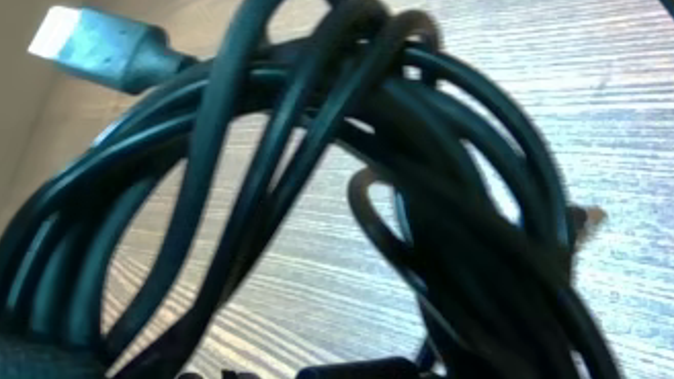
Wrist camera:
The point at (x=396, y=52) appears at a camera distance of 8.4 centimetres.
The image puts the point at (x=1, y=377) at a depth of 7.6 centimetres.
The depth of the point at (x=150, y=15) is 64.2 centimetres.
The point at (x=246, y=203) appears at a camera distance of 8.2 centimetres.
By my estimate, the point at (x=314, y=15) is 42.7 centimetres from the camera.
